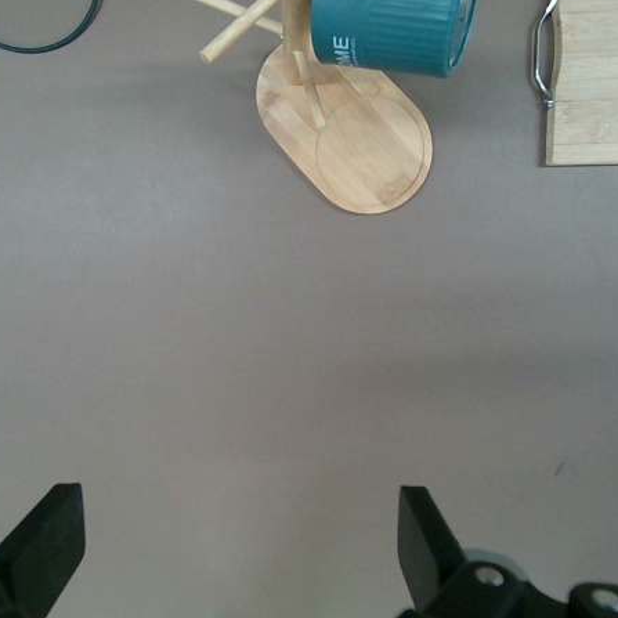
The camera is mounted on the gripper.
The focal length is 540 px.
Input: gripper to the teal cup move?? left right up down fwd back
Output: 97 mm to the right, 236 mm up, 208 mm forward
